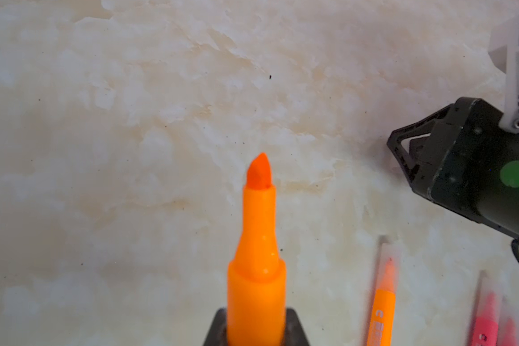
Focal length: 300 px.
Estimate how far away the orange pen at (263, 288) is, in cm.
7.4
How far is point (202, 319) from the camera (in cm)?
19.7
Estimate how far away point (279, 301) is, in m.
0.072
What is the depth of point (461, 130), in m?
0.188
